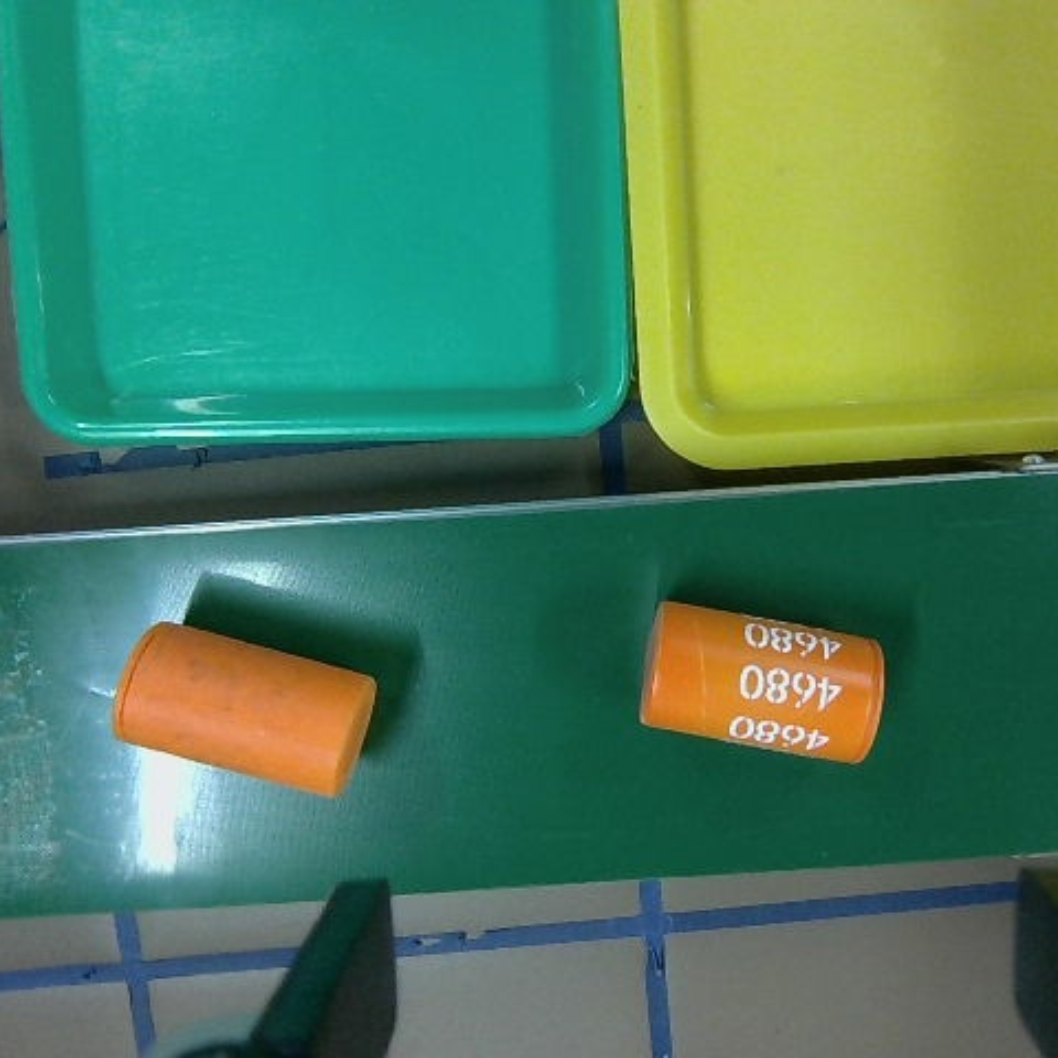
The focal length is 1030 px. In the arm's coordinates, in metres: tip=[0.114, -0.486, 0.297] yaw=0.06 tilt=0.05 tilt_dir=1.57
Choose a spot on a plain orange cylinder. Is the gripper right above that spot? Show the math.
Plain orange cylinder: at (203, 695)
Where the gripper would land: (655, 655)
Error right in the image ≈ -0.164 m
Error up in the image ≈ -0.012 m
Image right, in the arm's axes = (cos(yaw), sin(yaw)) = (cos(0.06), sin(0.06)) = (0.998, 0.060)
Image up, in the arm's axes = (-sin(yaw), cos(yaw)) = (-0.060, 0.998)
Move = error right × image right + error up × image up = -0.164 × (0.998, 0.060) + (-0.012) × (-0.060, 0.998) = (-0.163, -0.022) m
Target = tip + move = (0.114, -0.486) + (-0.163, -0.022) = (-0.049, -0.508) m
Distance to move = √((-0.163)² + (-0.022)²) = 0.164 m
Lined up (within 0.02 m)? 0.164 ≥ 0.02, so no
